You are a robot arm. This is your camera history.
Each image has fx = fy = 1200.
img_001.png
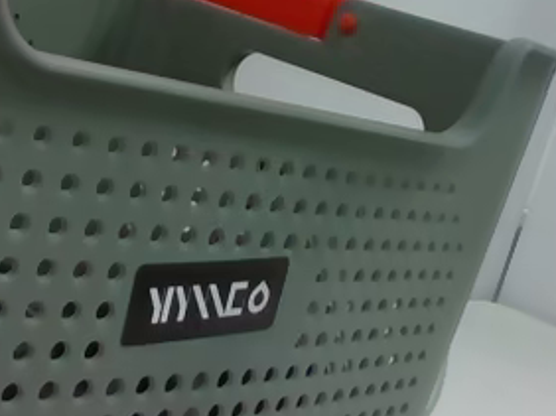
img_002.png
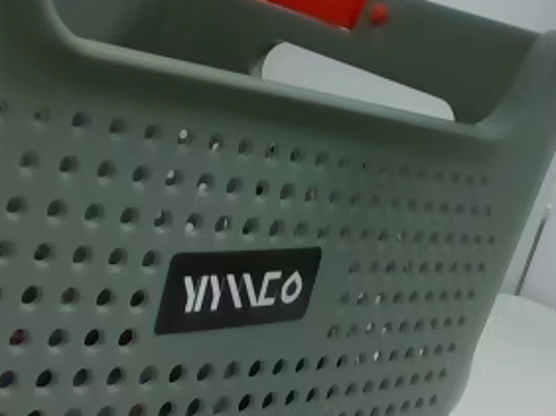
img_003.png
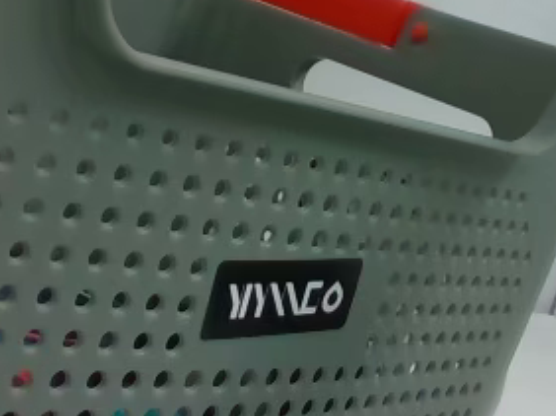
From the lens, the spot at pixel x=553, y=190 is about 408 millimetres away.
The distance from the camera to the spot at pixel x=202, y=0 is 573 millimetres.
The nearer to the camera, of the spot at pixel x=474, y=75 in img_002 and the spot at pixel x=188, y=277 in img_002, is the spot at pixel x=188, y=277 in img_002.
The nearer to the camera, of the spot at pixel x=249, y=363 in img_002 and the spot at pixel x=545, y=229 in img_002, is the spot at pixel x=249, y=363 in img_002.
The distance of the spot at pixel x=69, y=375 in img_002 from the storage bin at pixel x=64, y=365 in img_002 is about 3 millimetres.
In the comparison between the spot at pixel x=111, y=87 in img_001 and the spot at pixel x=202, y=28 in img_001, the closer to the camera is the spot at pixel x=111, y=87 in img_001.
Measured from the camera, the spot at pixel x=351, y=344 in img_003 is 353 millimetres away.
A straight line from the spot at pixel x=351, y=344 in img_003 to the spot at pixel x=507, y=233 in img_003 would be 77 millimetres long.
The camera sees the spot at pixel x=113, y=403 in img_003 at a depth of 294 millimetres.
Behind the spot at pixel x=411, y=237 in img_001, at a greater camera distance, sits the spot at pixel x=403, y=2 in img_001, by 369 millimetres.
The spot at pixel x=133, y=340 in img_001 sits 300 millimetres from the camera.
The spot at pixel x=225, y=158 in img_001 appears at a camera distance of 301 millimetres.
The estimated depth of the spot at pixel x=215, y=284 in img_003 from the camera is 302 millimetres.
